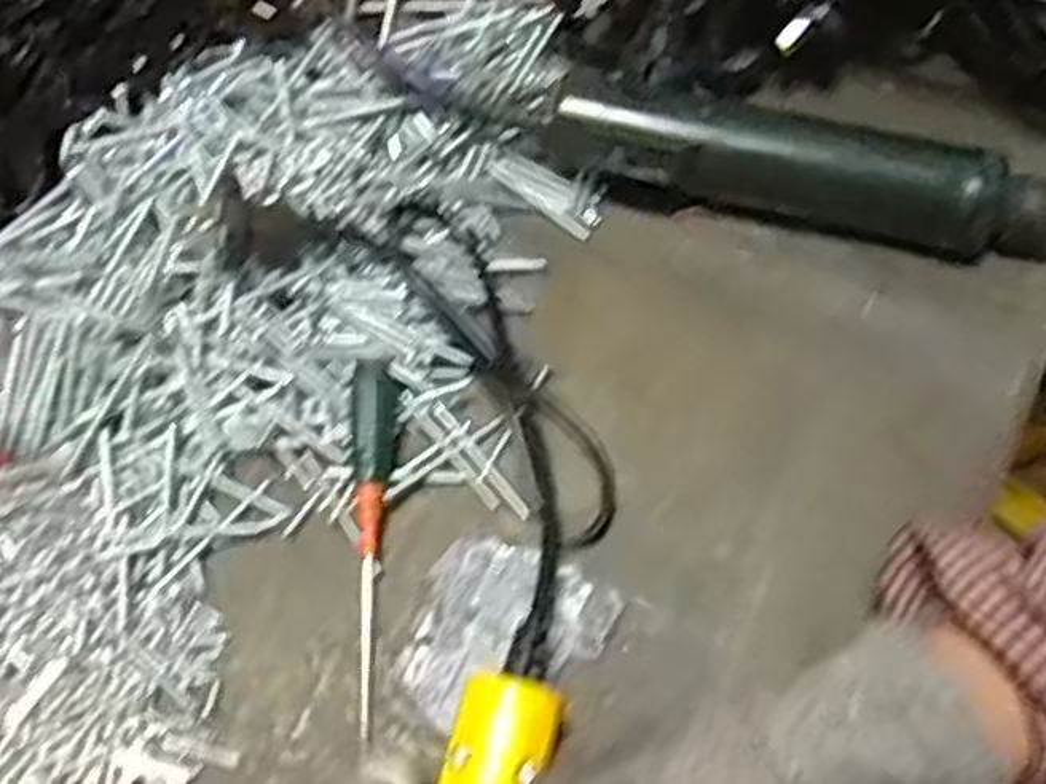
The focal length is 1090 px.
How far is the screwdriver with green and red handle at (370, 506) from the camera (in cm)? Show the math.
Edge pixels: (380, 358), (360, 741)
Actual span ≈ 14.3 cm
Span in pixels = sqrt((380 - 360)^2 + (741 - 358)^2) = 384 px
Depth = focal length * actual span / span in pixels = 1090 * 14.3 / 384 = 40.6 cm
